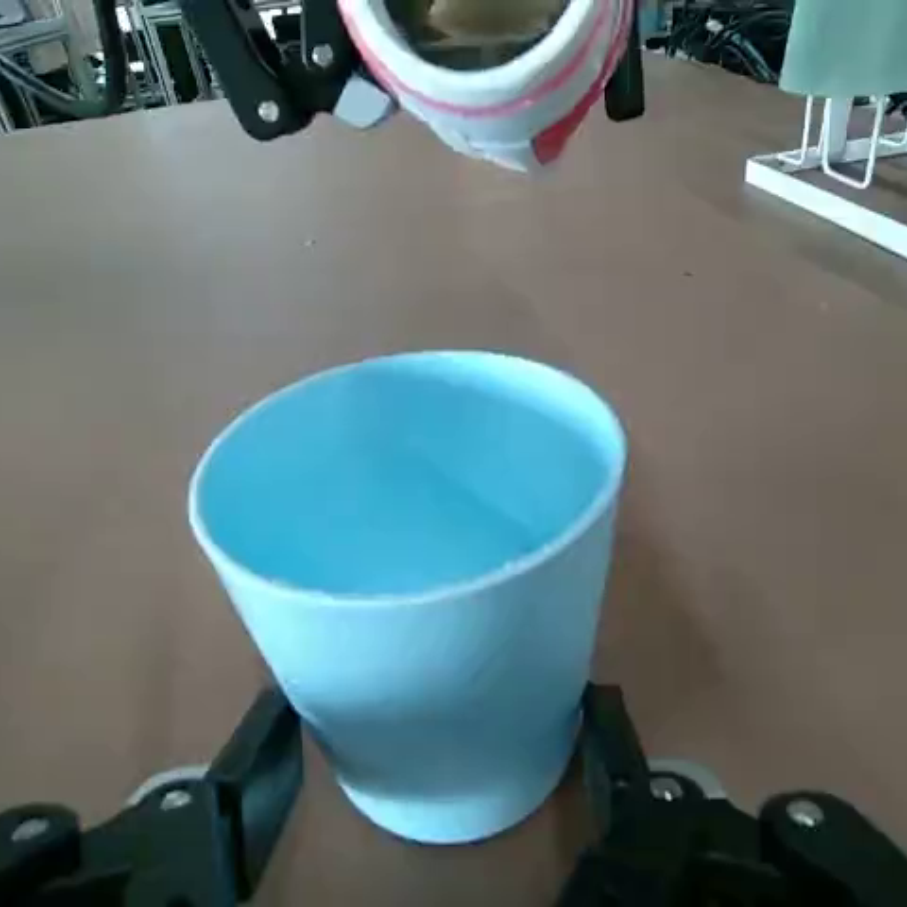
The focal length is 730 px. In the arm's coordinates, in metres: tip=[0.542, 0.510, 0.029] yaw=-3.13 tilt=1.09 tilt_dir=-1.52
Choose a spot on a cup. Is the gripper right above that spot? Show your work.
Cup: at (418, 569)
Where the gripper would land: (459, 777)
Gap right in the image: about -0.007 m
Gap up in the image: about 0.034 m
Image right, in the arm's axes = (cos(yaw), sin(yaw)) = (cos(-3.13), sin(-3.13)) = (-1.000, -0.012)
Image up, in the arm's axes = (-sin(yaw), cos(yaw)) = (0.012, -1.000)
Move = gap right * image right + gap up * image up = -0.007 * (-1.000, -0.012) + 0.034 * (0.012, -1.000) = (0.007, -0.034) m
Goal = tip + move = (0.542, 0.510) + (0.007, -0.034) = (0.549, 0.476) m
Length of the move = sqrt(0.007^2 + (-0.034)^2) = 0.035 m
Lined up (within 0.02 m)? 0.035 >= 0.02, so no
